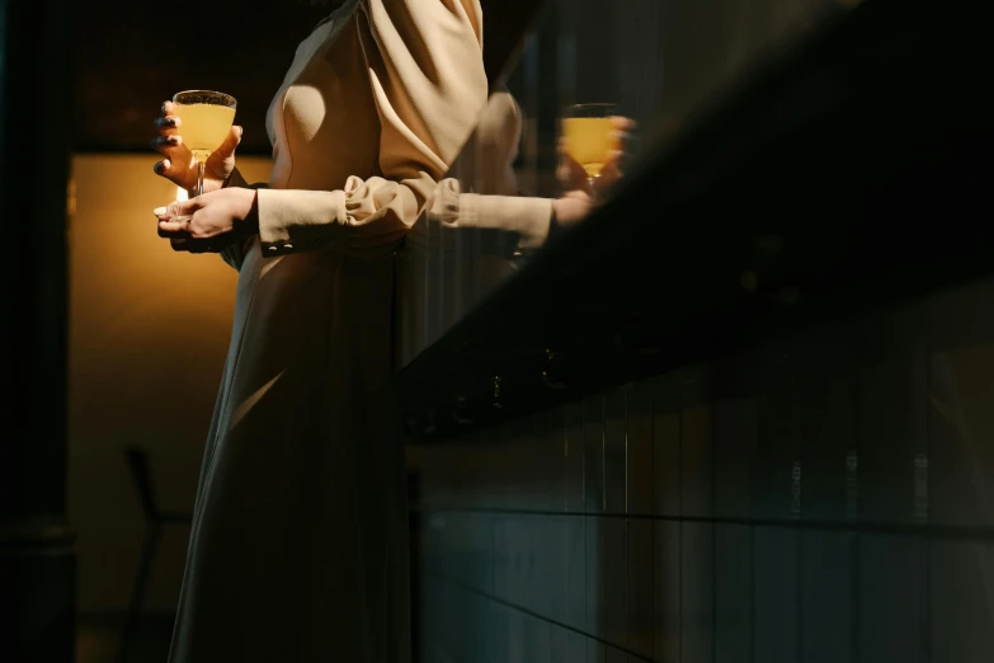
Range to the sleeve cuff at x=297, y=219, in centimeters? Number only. 262
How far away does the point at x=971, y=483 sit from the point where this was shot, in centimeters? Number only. 165
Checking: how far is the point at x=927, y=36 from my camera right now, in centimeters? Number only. 124
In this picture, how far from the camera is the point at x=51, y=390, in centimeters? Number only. 319
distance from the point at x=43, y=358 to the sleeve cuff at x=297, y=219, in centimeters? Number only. 78
